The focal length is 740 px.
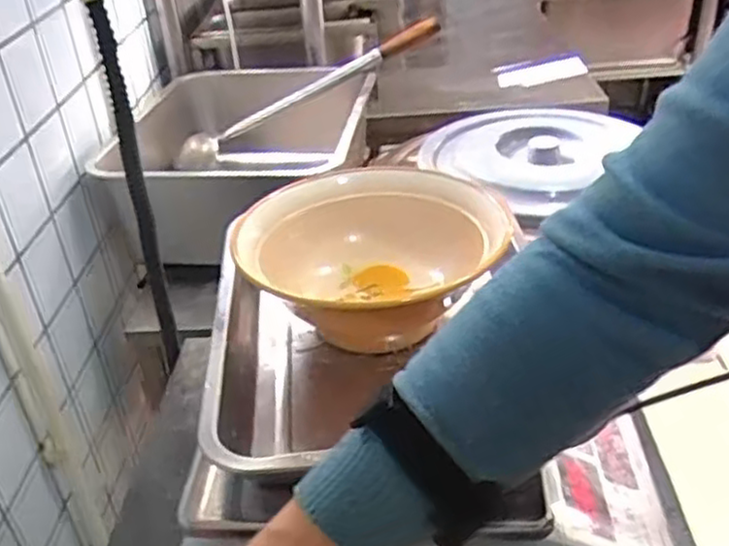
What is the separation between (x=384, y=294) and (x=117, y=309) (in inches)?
21.09

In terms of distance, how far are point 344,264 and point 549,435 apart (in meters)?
0.32

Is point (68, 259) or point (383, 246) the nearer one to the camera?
point (383, 246)

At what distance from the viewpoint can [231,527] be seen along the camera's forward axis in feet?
1.48

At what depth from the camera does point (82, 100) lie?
3.215 feet

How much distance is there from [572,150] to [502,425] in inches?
30.77

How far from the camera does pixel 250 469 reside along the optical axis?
428 mm

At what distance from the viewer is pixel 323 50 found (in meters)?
1.37

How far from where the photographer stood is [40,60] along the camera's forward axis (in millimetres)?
936

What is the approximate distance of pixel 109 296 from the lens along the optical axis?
1.00 m

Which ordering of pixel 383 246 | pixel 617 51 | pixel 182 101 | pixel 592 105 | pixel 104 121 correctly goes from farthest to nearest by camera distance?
pixel 617 51, pixel 592 105, pixel 182 101, pixel 104 121, pixel 383 246

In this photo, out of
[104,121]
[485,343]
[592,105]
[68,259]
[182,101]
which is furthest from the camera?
[592,105]

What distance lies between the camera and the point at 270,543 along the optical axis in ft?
1.14

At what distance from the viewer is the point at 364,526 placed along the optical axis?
0.34 m

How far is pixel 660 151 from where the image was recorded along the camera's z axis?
0.939 feet

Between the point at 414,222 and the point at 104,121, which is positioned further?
the point at 104,121

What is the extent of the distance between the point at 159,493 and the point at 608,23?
1884 millimetres

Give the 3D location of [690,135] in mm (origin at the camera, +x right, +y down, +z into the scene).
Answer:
(116, -49, 272)

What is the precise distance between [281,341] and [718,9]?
197.5cm

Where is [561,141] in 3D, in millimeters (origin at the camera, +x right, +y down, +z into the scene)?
(276, -184, 1063)

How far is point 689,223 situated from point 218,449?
0.944ft

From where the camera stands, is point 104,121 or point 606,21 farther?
point 606,21

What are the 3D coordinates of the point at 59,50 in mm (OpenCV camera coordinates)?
(-390, -283, 948)
